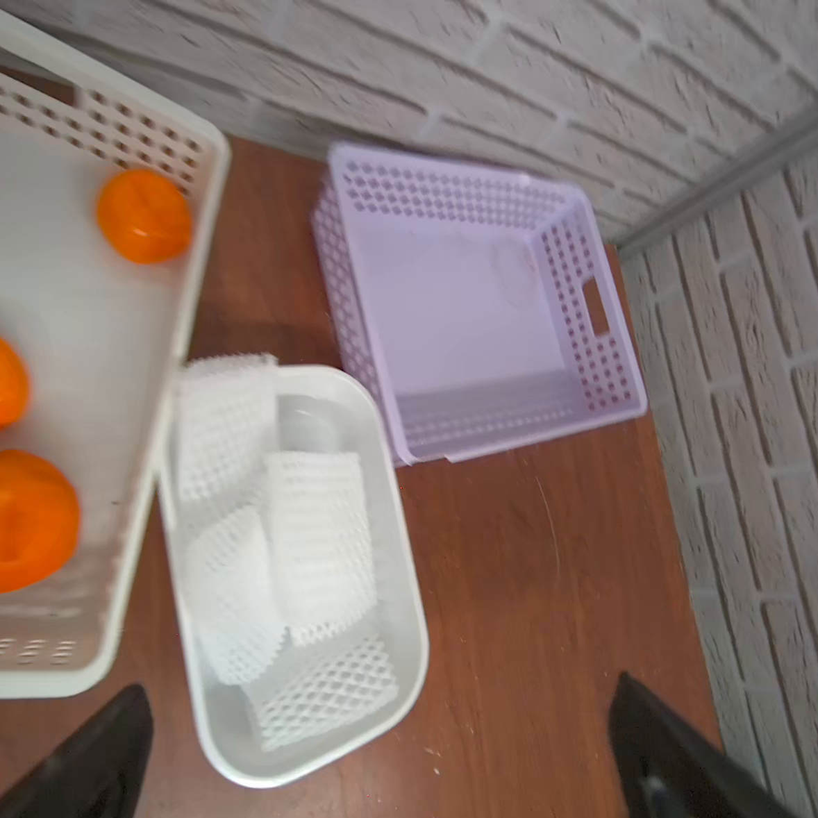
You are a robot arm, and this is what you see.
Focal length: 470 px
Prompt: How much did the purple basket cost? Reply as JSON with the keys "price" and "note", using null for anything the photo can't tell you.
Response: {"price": null, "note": "The photo does not show what the purple basket cost."}

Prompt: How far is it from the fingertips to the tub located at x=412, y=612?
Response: roughly 265 millimetres

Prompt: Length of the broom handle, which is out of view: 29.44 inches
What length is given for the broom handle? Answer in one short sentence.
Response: The broom handle's length is given as 29.44 inches.

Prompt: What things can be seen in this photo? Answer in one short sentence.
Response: There are three baskets or tubs, some round orange fruit, white netting pieces, a brown wooden surface and brick-patterned walls.

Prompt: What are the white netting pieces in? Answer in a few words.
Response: In the white tub

